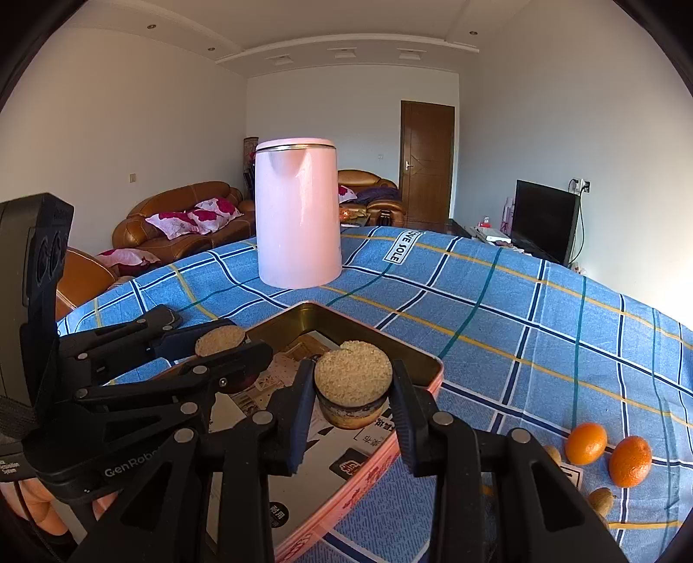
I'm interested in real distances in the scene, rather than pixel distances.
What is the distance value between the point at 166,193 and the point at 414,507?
10.052ft

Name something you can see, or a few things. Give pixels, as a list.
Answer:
- brown kiwi (601, 500)

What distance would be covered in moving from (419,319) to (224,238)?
2.280 meters

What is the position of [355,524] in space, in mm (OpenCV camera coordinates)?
(3, 134, 115)

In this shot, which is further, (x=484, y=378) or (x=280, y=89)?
(x=280, y=89)

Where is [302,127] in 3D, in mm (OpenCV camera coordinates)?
(-763, -2760, 3604)

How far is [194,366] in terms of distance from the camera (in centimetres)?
10.6

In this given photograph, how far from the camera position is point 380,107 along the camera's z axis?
338.6 centimetres

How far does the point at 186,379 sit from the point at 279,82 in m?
4.913

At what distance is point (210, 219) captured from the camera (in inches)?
88.95

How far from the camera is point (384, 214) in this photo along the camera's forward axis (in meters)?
3.197

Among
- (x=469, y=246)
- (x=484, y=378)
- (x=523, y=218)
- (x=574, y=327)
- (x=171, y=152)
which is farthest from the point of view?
(x=171, y=152)

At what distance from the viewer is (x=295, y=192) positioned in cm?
32.9

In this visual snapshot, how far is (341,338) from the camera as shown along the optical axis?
0.828 feet

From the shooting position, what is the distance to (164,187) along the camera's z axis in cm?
230.1

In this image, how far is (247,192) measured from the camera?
3779 millimetres

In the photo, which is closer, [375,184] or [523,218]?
[523,218]

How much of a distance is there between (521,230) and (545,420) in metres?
1.988
